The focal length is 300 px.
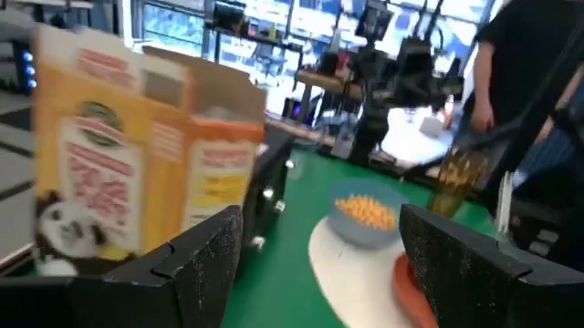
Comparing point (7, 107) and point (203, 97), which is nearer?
point (203, 97)

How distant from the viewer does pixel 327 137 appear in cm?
101.1

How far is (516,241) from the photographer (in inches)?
32.54

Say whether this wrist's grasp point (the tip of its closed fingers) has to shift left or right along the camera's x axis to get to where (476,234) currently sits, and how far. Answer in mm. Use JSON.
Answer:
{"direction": "right", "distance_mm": 38}

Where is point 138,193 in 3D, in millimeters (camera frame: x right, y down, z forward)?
(-124, 21, 232)

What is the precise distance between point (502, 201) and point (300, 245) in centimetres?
56.9

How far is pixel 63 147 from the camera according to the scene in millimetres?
247

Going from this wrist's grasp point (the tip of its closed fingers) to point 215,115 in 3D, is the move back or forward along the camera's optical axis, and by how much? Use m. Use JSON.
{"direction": "forward", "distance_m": 0.128}

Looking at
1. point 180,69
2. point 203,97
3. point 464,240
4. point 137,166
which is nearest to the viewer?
point 464,240

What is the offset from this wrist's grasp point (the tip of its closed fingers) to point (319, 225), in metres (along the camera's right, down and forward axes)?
(0.039, 0.096, 0.474)

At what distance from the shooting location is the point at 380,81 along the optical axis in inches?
33.81

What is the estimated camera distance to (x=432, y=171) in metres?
0.847

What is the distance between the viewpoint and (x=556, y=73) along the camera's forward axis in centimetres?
67.1

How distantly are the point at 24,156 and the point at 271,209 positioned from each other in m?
2.537

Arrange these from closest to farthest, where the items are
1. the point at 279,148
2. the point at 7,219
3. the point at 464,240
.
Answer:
the point at 464,240
the point at 279,148
the point at 7,219

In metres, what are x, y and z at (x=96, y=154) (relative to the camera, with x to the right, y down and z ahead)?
(-0.160, -0.010, 0.236)

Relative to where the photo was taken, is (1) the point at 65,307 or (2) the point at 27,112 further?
(2) the point at 27,112

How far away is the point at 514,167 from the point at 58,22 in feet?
13.370

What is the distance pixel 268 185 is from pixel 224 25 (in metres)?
3.885

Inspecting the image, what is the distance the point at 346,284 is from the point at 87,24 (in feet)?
13.135

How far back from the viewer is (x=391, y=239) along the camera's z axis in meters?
0.513

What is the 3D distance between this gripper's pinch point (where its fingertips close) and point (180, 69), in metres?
0.146

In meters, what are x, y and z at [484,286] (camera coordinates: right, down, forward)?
(0.042, 0.026, 0.064)

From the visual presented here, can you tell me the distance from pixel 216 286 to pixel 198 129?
0.147 metres

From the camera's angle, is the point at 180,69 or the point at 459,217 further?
the point at 459,217

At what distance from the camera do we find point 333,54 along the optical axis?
230.6 centimetres

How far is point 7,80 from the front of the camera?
290.2 cm
